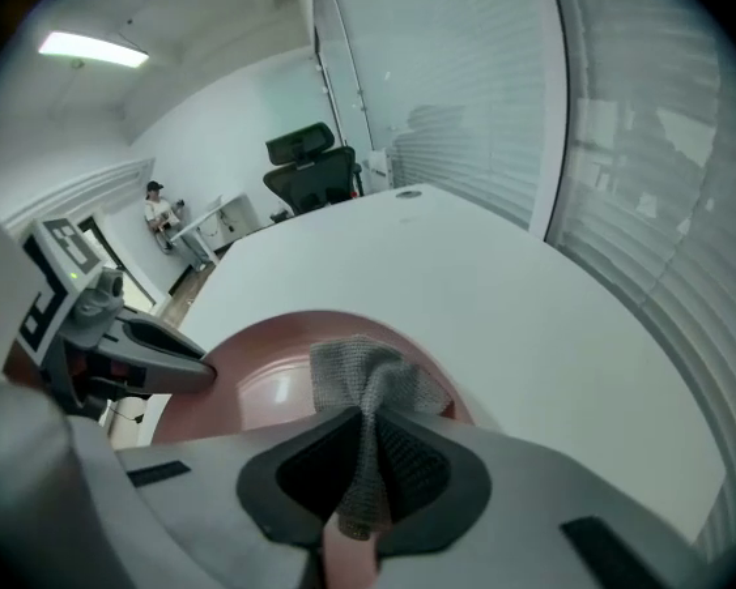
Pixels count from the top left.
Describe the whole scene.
A wide-angle view shows a gripper pinching a gray cloth over a pink dish on a white table, while another gripper is at the dish's left edge. A dark office chair stands beyond the table, and a person in a cap is in the background on the left. The room has white walls, a bright ceiling light and glass panels with blinds on the right.
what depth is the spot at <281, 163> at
I'd say 86.7 cm.
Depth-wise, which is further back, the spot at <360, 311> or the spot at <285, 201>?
I'd go with the spot at <285, 201>.
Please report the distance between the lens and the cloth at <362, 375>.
The cloth at <362, 375> sits about 11.2 cm away.
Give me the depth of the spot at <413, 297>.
It's 20.8 cm away.
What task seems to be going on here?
A gripper is using a gray cloth to wipe a pink dish, with a second gripper at the dish's edge.
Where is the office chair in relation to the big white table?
At the far end of the table
